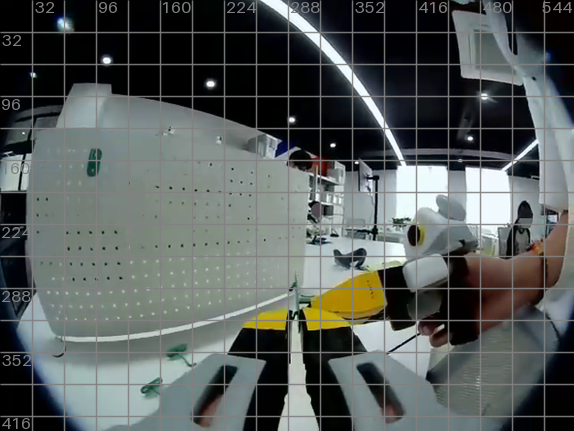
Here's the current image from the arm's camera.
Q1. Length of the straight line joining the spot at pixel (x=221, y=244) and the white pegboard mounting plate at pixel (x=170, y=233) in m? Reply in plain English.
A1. Between the spot at pixel (x=221, y=244) and the white pegboard mounting plate at pixel (x=170, y=233), the distance is 0.1 metres.

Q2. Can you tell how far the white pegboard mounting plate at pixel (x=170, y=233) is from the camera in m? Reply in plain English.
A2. In this image, the depth of the white pegboard mounting plate at pixel (x=170, y=233) is roughly 0.3 metres.

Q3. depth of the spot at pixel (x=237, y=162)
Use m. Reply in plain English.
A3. Looking through the camera, the spot at pixel (x=237, y=162) is about 0.4 metres away.

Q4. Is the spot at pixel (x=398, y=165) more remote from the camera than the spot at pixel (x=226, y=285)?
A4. yes

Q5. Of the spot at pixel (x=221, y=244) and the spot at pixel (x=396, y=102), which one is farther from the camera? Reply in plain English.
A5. Between the spot at pixel (x=396, y=102) and the spot at pixel (x=221, y=244), the more distant from the lens is the spot at pixel (x=396, y=102).

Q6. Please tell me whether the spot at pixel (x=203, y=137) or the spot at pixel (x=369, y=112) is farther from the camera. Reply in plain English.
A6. Between the spot at pixel (x=203, y=137) and the spot at pixel (x=369, y=112), the more distant from the lens is the spot at pixel (x=369, y=112).

